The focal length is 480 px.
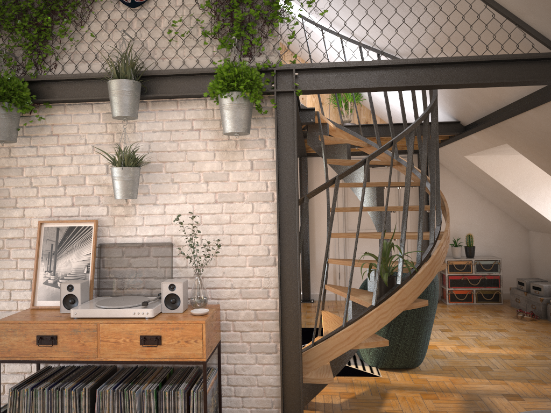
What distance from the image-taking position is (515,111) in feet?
13.1

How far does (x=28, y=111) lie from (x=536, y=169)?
6.06 meters

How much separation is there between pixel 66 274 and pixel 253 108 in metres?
1.67

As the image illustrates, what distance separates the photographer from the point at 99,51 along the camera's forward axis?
9.79ft

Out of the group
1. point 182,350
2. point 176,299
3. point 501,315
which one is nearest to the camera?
point 182,350

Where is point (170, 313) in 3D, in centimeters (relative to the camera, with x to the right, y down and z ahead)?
(-64, 78, 292)

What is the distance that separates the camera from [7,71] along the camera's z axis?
10.3 feet

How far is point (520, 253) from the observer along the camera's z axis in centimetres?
757

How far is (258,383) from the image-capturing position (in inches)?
124

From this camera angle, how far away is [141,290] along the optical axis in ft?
10.5

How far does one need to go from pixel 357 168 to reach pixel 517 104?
5.60ft

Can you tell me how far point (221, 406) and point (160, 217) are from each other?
1.32 metres

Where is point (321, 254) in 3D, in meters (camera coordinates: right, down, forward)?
(0.76, 1.12, 7.83)

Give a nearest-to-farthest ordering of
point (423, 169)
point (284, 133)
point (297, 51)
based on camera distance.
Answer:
point (284, 133), point (423, 169), point (297, 51)

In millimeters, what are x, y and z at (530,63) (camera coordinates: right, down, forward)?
(1618, -777, 3021)

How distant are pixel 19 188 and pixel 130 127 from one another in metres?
0.89

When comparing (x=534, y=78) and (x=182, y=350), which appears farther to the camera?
(x=534, y=78)

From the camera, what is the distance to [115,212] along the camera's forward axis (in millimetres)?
3260

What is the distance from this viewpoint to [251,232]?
3178 mm

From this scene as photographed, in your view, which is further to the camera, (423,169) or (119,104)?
(423,169)

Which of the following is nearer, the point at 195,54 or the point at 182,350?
the point at 182,350

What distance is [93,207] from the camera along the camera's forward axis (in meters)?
3.27

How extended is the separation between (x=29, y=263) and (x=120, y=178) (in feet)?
3.22
